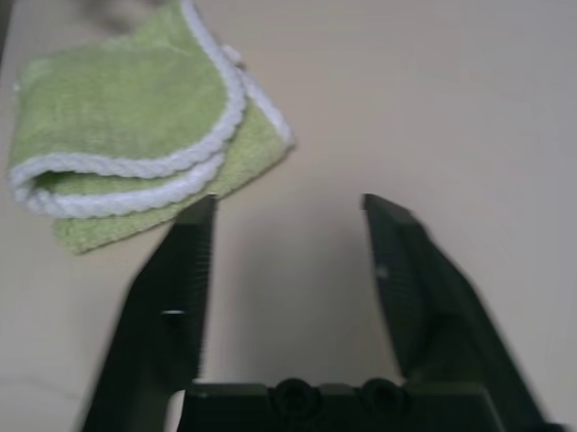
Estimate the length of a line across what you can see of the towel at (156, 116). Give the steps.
Real size: about 13.1 cm
Opposite edges: (8, 180), (250, 77)
Apparent size = sqrt((250 - 8)^2 + (180 - 77)^2) = 263 px
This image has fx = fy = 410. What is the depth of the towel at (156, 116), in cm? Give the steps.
Depth = focal length * real size / apparent size = 410 * 13.1 / 263 = 20.4 cm
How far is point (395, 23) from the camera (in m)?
0.280
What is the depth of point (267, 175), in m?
0.217
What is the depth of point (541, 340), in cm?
15.2
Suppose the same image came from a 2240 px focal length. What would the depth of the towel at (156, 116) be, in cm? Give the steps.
Depth = focal length * real size / apparent size = 2240 * 13.1 / 263 = 111.6 cm
